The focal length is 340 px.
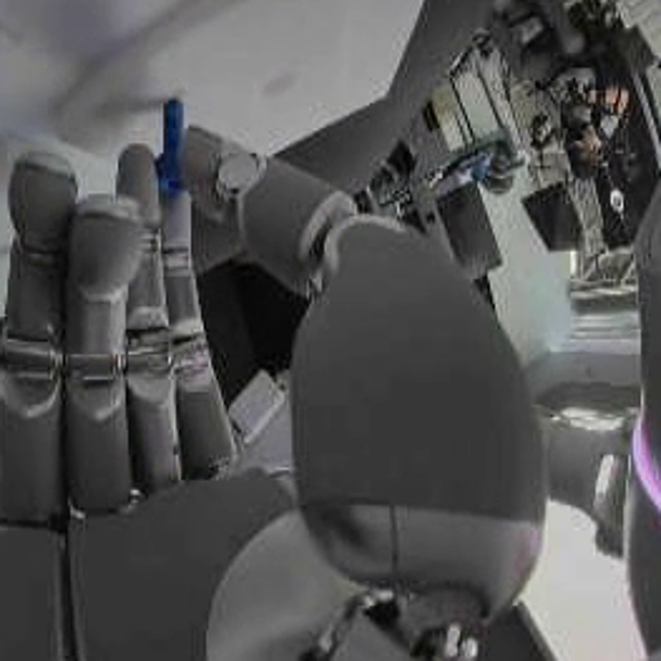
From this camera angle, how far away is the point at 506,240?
11.007ft

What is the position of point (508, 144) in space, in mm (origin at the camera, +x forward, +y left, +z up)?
(1204, -743, 554)

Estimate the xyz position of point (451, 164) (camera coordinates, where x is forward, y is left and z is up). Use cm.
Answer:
(128.3, -50.9, 51.2)

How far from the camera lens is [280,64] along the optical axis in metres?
0.125

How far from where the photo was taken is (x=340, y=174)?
1.405 ft

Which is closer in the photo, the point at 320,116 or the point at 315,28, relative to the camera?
the point at 315,28

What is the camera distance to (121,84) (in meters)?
0.082

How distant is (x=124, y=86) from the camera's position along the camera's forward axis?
0.084m

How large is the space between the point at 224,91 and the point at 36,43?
81 mm

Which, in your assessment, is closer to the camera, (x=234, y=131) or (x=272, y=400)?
(x=234, y=131)

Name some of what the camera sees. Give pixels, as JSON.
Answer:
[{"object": "small blue peg", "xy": [169, 142]}]

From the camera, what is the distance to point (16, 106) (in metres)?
0.060

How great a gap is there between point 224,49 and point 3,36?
0.241 feet

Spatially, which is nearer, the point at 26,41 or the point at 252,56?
the point at 26,41

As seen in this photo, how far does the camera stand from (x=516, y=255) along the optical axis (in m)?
3.365

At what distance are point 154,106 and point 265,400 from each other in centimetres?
23.0

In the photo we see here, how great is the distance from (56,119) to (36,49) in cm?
3.1

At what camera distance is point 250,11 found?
0.284 ft
